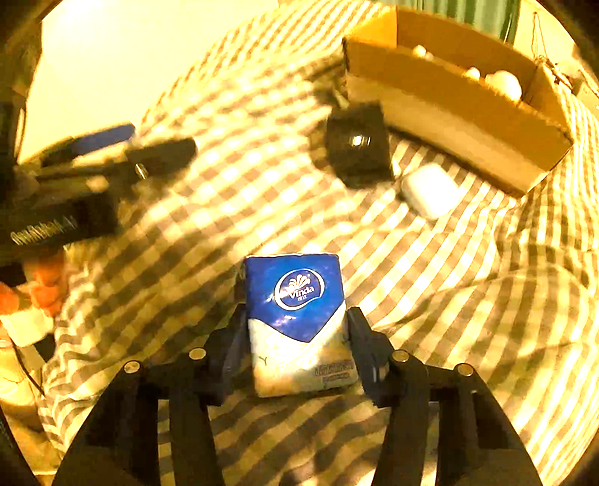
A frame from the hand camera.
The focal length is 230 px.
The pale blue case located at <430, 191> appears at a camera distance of 0.173 metres.
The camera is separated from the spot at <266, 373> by 0.094 metres.
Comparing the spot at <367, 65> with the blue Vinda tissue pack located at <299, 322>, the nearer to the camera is the blue Vinda tissue pack located at <299, 322>.
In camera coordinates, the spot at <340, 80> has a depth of 0.208 metres.
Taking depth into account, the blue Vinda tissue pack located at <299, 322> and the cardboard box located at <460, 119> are 0.198 metres apart.
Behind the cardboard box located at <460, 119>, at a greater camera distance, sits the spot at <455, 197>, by 0.036 metres.
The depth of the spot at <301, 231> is 0.154 metres.
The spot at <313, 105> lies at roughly 0.201 metres from the camera.
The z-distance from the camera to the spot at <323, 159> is 0.178 metres.
